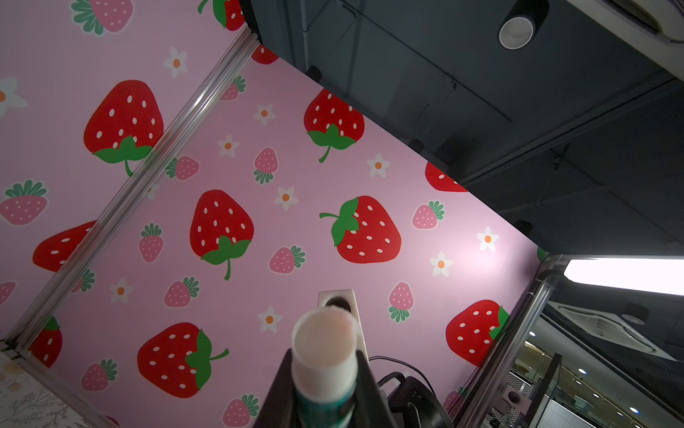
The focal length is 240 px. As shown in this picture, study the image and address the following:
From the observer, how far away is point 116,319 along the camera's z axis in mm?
600

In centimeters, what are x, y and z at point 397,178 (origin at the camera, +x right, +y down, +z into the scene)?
(17.2, -11.1, 64.7)

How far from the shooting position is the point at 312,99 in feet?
2.191

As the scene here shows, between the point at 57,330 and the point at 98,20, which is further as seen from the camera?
the point at 57,330

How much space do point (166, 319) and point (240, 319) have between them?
18.5 cm

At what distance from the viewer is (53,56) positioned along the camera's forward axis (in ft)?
1.289

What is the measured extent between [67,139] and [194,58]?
0.311 m

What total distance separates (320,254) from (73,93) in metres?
0.568

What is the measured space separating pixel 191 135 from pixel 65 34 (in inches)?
10.84

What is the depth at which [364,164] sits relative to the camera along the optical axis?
0.649 metres

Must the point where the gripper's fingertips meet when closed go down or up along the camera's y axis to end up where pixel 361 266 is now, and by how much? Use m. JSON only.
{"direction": "down", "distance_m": 0.059}

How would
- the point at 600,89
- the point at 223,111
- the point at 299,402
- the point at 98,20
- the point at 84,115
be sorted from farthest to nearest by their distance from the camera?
the point at 600,89, the point at 223,111, the point at 84,115, the point at 98,20, the point at 299,402

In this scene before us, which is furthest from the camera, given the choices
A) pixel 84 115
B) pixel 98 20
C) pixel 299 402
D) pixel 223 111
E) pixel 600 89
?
pixel 600 89

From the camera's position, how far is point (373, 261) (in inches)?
24.63

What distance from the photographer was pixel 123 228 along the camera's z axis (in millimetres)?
625

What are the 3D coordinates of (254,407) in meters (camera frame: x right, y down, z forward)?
(-0.192, 0.421, 0.583)

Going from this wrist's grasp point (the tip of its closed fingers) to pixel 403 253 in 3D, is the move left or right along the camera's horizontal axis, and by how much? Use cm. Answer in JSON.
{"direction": "right", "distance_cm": 18.4}

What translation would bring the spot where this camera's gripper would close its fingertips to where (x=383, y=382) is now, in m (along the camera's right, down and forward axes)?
(0.088, 0.215, 0.329)

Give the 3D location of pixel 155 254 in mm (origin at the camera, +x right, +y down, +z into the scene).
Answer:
(-461, 78, 619)

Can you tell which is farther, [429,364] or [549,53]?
[549,53]

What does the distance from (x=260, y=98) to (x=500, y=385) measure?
36.84 inches

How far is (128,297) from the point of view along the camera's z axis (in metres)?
0.606

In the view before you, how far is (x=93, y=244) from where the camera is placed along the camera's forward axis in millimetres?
597

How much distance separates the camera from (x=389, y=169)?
25.52 inches

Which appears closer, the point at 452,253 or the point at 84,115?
the point at 84,115

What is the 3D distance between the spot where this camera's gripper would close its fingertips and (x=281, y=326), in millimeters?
561

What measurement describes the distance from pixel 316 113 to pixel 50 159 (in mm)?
564
